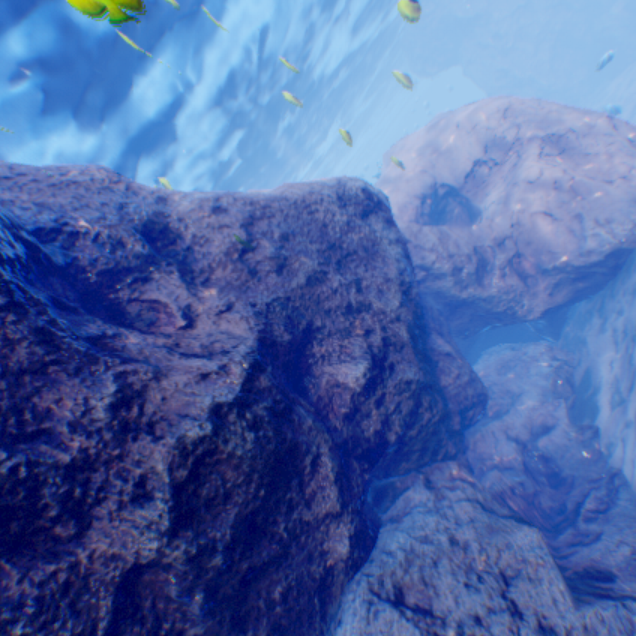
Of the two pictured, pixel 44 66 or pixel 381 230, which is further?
pixel 44 66

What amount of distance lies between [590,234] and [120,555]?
9.63 m

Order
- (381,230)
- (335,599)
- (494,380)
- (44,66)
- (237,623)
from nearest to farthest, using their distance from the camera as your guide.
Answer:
1. (237,623)
2. (335,599)
3. (381,230)
4. (44,66)
5. (494,380)

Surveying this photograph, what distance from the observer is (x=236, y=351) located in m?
5.11

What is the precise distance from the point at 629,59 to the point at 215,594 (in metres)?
34.8

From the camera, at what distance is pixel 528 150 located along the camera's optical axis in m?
10.9

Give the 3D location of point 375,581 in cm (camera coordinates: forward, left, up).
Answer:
(489, -61, -277)

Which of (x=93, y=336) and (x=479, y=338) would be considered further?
(x=479, y=338)

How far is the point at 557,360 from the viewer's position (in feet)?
34.4

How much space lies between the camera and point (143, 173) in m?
15.8

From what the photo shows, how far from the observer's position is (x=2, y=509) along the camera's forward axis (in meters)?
3.36

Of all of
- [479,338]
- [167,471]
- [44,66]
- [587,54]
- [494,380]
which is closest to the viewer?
[167,471]

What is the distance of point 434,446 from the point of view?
24.2ft

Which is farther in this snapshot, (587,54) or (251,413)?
(587,54)

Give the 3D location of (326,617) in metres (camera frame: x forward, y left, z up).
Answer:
(4.92, -0.09, -3.17)

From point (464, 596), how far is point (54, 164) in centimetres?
1227

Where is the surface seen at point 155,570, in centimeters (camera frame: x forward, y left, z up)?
(377, 129, -203)

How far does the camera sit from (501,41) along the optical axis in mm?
32401

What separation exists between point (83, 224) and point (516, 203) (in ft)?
27.9

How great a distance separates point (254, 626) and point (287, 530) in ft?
2.86

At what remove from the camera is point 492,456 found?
29.9ft

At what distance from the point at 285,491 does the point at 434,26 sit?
124ft

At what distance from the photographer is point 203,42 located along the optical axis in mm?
13746
